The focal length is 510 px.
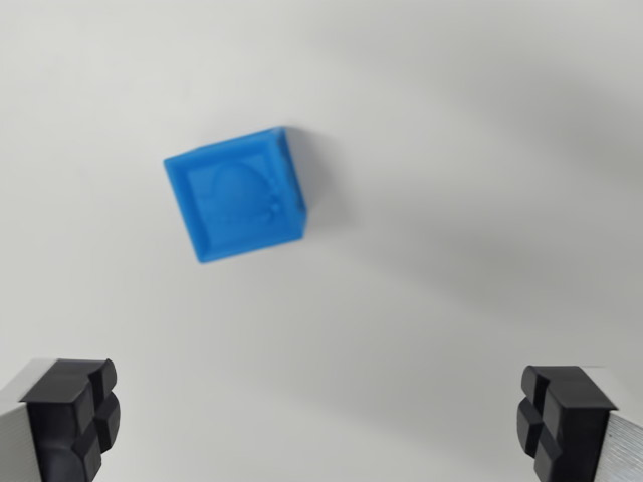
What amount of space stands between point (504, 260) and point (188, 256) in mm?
191

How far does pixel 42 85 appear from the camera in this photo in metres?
0.28

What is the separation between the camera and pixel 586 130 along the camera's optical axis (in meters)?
0.29

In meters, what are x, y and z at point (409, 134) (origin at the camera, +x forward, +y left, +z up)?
(0.289, -0.045, 0.062)

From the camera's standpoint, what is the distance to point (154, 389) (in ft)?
1.08

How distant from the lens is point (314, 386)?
0.33 m

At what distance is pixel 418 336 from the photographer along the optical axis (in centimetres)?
32.0

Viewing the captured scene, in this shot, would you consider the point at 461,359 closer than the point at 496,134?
No

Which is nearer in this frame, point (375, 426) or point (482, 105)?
point (482, 105)

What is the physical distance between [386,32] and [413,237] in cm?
11.5

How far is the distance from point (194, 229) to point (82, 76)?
0.375 feet

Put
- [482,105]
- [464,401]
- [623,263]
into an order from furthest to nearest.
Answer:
[464,401] → [623,263] → [482,105]

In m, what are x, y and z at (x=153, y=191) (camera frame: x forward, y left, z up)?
(0.298, 0.103, 0.030)

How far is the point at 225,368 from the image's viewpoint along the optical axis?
0.33 meters

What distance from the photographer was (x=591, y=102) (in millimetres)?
284

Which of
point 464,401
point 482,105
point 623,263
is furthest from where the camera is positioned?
point 464,401

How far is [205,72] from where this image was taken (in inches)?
11.09

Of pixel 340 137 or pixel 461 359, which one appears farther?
pixel 461 359

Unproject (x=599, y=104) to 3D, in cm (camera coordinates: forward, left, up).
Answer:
(28.4, -14.9, 7.6)

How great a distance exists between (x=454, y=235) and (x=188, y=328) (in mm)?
174

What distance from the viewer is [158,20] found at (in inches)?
10.85

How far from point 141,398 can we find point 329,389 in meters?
0.12

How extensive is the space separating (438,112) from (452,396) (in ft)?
0.58
